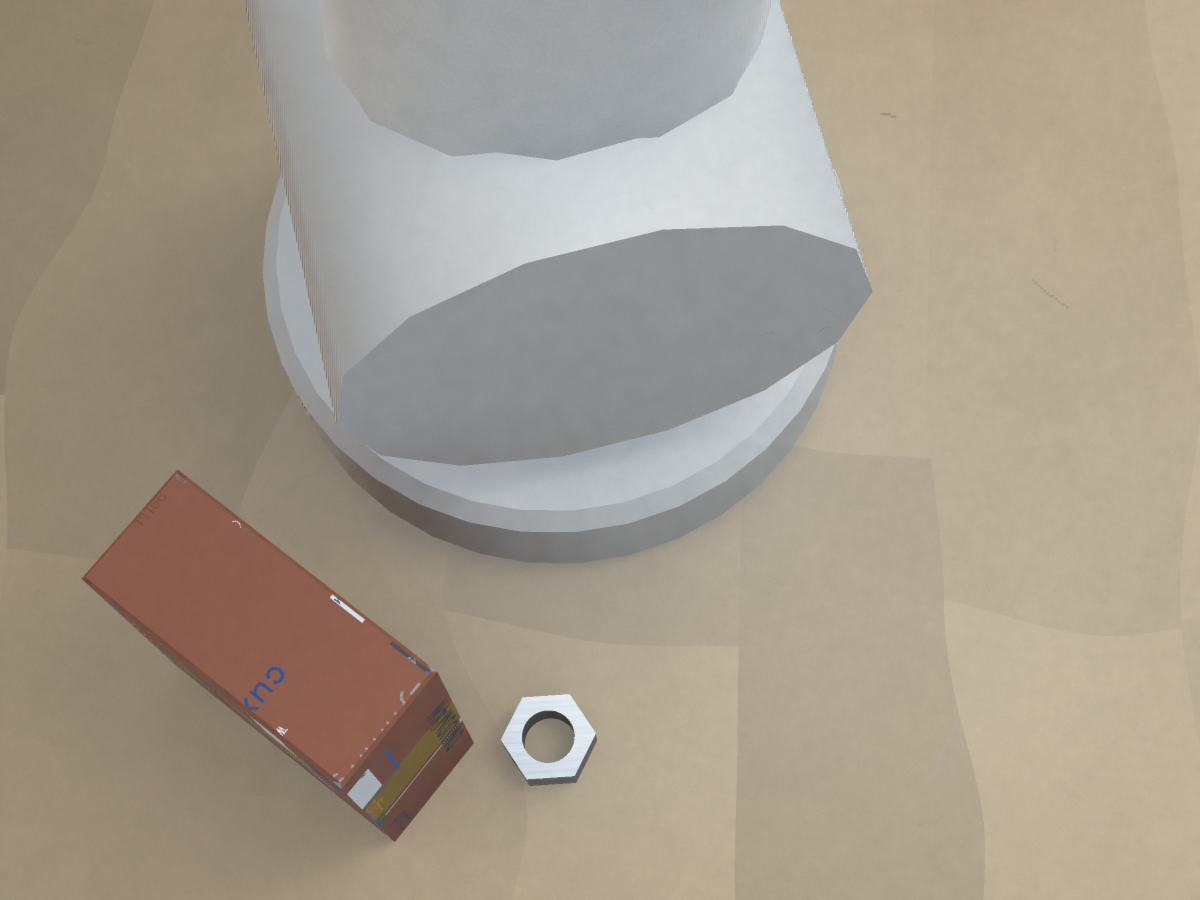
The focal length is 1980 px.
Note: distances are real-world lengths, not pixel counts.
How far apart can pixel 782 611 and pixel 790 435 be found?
0.04m

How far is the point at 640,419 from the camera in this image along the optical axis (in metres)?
0.43

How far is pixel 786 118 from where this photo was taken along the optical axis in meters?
0.37

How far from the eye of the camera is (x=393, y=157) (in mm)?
354

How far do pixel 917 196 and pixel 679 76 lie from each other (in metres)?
0.20

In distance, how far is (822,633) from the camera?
0.48 m

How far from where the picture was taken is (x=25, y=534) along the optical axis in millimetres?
491

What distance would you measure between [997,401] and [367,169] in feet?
0.66

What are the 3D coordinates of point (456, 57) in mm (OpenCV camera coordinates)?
(-23, -63, 317)

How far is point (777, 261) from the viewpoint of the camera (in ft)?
1.19

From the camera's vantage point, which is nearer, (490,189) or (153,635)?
(490,189)

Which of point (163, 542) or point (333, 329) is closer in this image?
point (333, 329)

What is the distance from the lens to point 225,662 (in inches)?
15.54

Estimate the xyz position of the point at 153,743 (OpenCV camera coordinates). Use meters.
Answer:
(-0.107, 0.070, 0.473)

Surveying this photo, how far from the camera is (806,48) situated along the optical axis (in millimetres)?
527

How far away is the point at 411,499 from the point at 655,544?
0.06 metres
